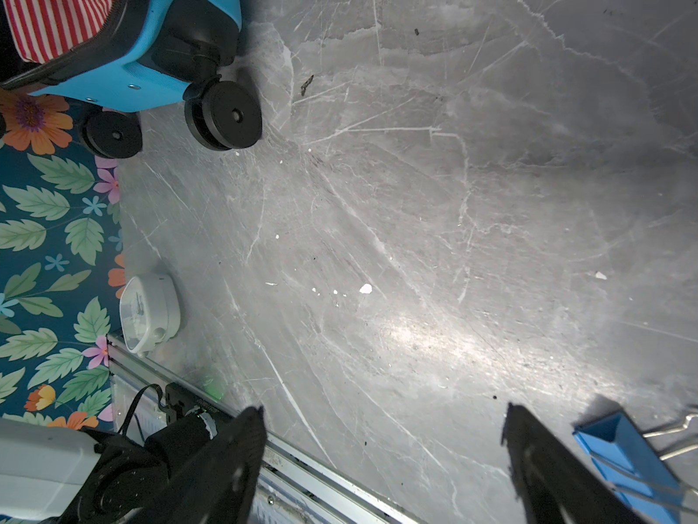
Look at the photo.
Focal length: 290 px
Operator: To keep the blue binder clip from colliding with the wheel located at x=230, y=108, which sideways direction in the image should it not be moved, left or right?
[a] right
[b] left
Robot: [b] left
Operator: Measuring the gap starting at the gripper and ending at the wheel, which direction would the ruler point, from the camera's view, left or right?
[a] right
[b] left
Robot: [b] left
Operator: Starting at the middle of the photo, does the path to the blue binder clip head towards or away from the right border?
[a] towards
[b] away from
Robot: [a] towards
